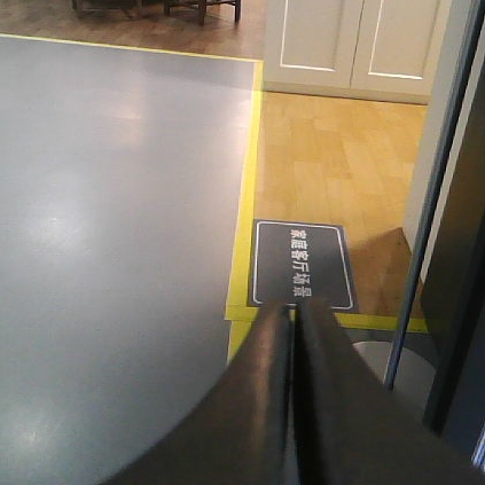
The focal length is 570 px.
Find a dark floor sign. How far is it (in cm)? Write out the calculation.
Position in the image: (299, 258)
Edges: (252, 262), (350, 269)
Span in the image = √((350 - 252)² + (269 - 262)²) = 98 px
Actual span ≈ 29.9 cm
Depth = focal length × actual span / span in the image = 570 × 29.9 / 98 = 173.9 cm
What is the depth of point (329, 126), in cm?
281.7
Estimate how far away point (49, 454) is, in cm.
111.0
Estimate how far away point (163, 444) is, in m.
0.068
